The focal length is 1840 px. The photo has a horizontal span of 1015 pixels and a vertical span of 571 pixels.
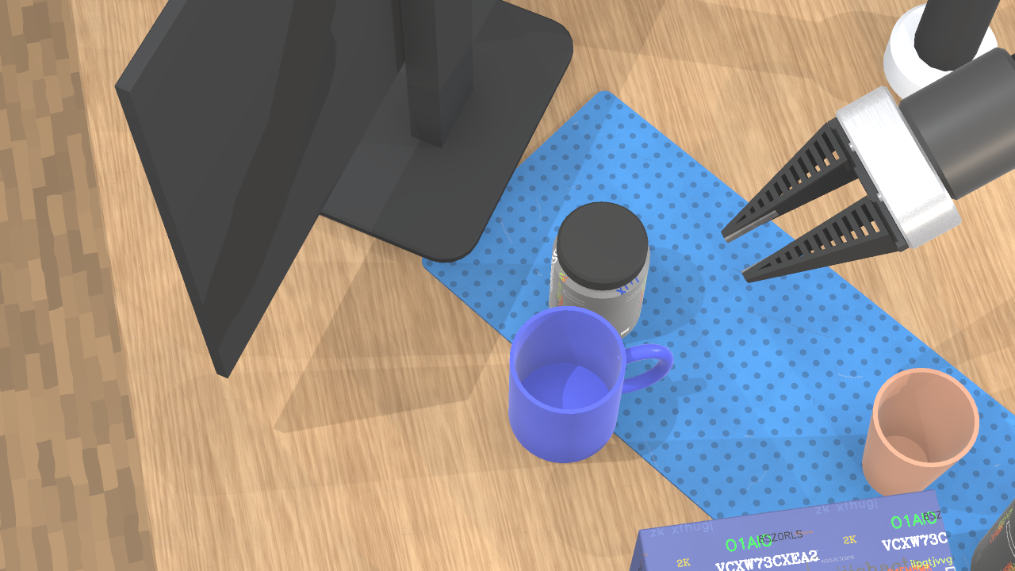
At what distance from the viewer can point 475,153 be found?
135.0 centimetres

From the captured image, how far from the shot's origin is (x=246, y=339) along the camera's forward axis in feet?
3.843

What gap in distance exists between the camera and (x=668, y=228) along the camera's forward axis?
133.6 cm

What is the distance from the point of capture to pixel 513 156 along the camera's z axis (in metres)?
1.349

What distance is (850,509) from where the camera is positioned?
3.375ft

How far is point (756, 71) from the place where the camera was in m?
1.396

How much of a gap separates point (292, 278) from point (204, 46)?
16.59 inches

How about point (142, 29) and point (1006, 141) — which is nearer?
point (1006, 141)

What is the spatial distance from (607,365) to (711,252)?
13.6 cm

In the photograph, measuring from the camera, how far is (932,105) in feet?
3.244

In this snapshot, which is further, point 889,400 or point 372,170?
point 372,170

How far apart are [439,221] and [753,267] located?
353 mm

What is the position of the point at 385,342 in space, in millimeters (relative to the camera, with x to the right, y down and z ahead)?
(-86, 41, 1299)

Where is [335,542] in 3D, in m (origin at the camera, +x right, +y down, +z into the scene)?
(-0.116, 0.173, 1.237)

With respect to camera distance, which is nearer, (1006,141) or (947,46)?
(1006,141)

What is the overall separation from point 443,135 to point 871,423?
0.377 m

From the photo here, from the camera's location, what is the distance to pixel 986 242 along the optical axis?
1336 millimetres
